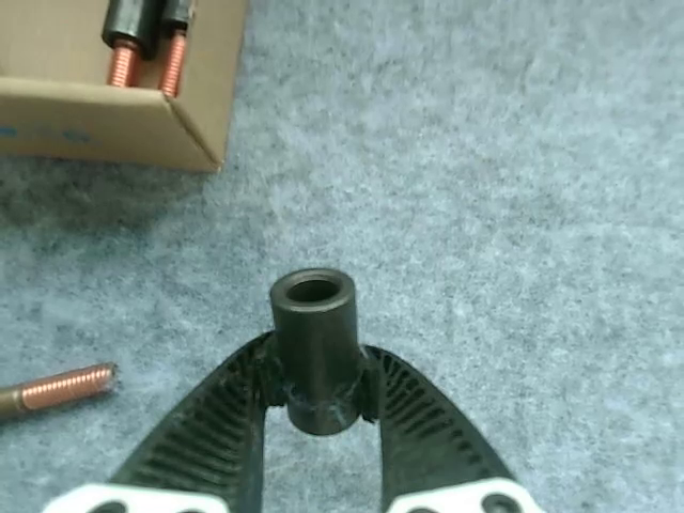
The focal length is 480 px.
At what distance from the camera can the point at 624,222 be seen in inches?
6.74

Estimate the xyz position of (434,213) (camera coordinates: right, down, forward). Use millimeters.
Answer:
(29, -16, 171)

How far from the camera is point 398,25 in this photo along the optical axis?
182 mm

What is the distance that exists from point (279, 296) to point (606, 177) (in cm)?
13.3

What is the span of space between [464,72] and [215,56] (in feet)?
0.292

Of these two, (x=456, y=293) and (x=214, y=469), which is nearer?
(x=214, y=469)

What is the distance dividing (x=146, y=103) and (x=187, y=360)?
8.4cm

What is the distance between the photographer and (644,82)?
18.0cm

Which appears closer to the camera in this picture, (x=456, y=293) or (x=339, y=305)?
(x=339, y=305)

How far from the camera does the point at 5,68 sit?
17.7 cm

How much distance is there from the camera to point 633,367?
163 millimetres

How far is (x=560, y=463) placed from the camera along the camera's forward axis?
0.158 m

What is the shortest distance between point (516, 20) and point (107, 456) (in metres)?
0.211

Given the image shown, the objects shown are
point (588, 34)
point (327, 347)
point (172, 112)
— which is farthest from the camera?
point (588, 34)

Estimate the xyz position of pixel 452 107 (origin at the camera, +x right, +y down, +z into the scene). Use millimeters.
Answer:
(36, -55, 177)

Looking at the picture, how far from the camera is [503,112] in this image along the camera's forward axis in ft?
0.581

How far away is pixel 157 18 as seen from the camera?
0.551ft
